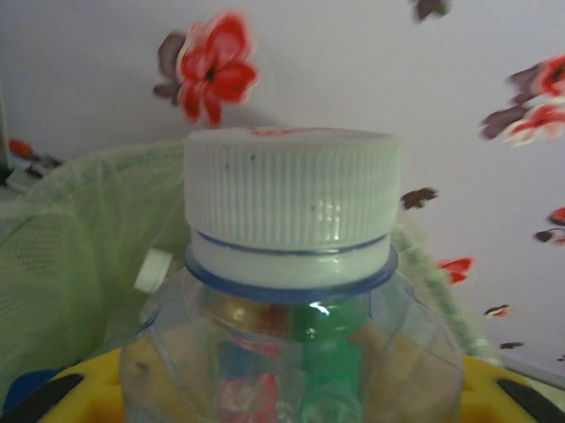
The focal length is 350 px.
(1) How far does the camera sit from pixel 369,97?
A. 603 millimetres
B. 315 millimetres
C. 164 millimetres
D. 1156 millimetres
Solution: B.
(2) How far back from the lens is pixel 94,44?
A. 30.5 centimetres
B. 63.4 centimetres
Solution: A.
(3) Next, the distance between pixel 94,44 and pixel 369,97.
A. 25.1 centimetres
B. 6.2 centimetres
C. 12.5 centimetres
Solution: A.
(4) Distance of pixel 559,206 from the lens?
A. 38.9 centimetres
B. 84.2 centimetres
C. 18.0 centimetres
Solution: A.
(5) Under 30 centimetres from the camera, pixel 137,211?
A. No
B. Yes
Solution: B.
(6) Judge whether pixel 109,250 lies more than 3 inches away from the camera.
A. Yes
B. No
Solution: A.
